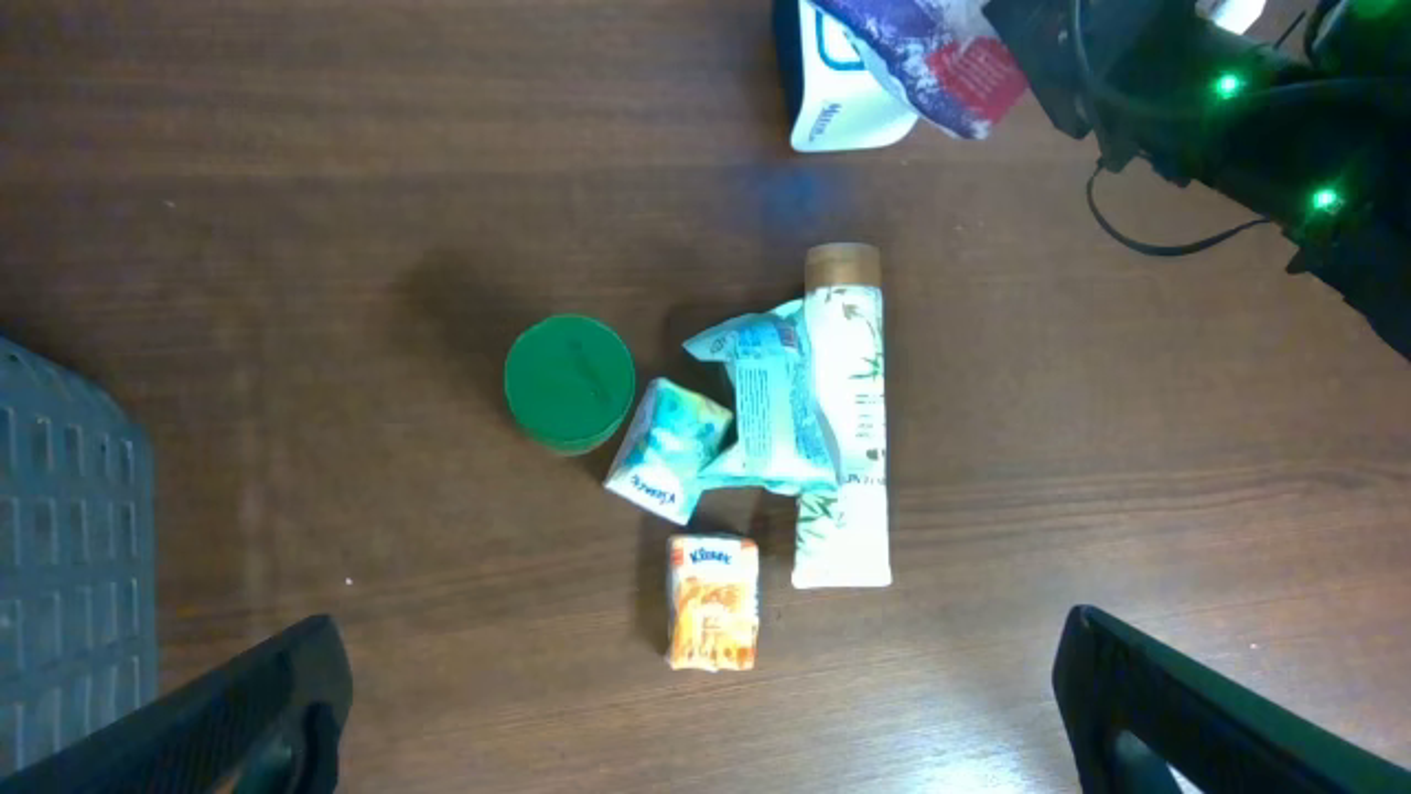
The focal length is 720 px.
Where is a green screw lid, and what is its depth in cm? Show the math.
Position in the image: (569, 376)
Opposite edges: (569, 316), (569, 453)
Span in the image = 453 - 316 = 137 px
Real span ≈ 6.9 cm
Depth = focal length × real span / span in the image = 720 × 6.9 / 137 = 36.3 cm
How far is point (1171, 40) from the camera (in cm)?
30.5
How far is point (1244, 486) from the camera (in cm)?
53.1
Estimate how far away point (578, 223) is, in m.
0.462
